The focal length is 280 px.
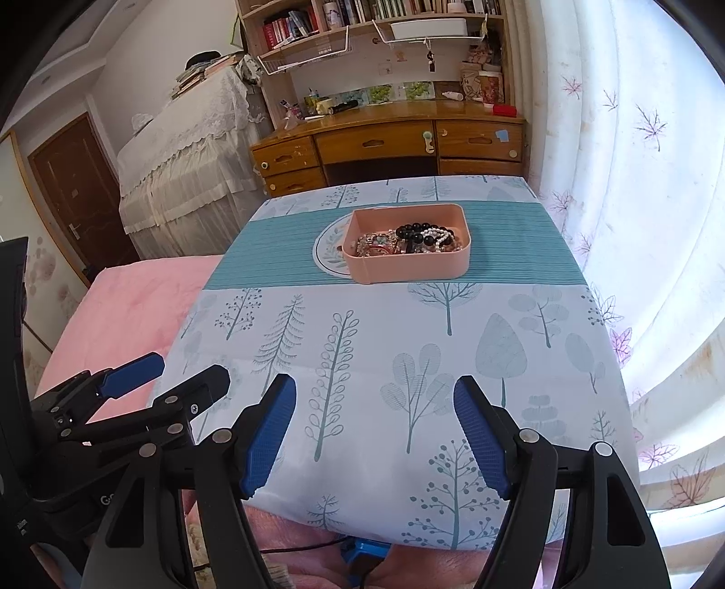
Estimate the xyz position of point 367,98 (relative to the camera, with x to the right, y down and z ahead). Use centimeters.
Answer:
(-0.8, -144.8, 155.1)

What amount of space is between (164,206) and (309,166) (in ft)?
4.687

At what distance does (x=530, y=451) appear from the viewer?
6.5cm

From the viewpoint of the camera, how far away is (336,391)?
0.924ft

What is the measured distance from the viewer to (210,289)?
1.374 feet

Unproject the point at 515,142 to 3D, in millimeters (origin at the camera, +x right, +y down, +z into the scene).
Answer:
(645, -732, 953)

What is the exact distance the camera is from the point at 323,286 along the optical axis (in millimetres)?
378

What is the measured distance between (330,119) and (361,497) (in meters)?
1.687

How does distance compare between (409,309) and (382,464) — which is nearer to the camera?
(382,464)

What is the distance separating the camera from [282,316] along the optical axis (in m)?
0.354

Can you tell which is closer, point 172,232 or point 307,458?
point 307,458

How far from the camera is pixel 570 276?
32.7cm

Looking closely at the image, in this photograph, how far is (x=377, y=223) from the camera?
0.455m

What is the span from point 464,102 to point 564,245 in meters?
1.376

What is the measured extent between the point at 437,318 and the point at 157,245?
2938mm

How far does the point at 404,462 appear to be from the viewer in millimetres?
228

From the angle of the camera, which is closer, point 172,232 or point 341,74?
point 341,74
